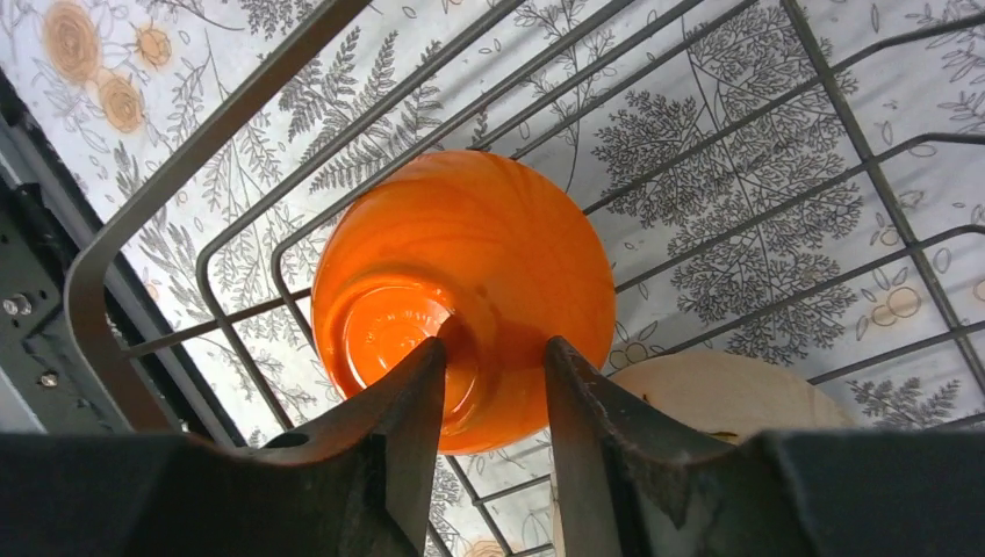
Input: sideways move needed to align with the orange bowl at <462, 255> in cm?
Output: 0.9 centimetres left
Input: Compute the depth of the orange bowl in camera coordinates. [cm]
Output: 14.4 centimetres
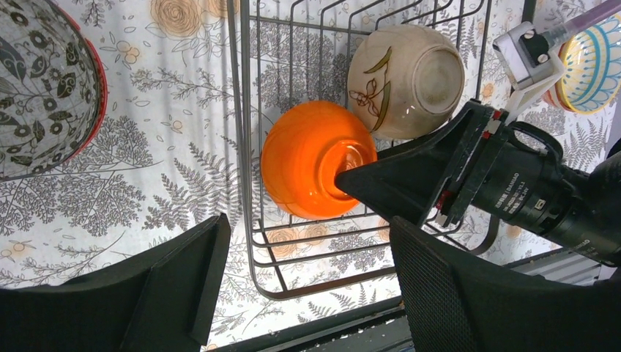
Input: sideways move needed to align with the rack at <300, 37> in cm?
Output: 0.9 centimetres left
Input: Compute the depth of the orange bowl at <320, 144> in camera coordinates. [cm]
Output: 26.0 centimetres
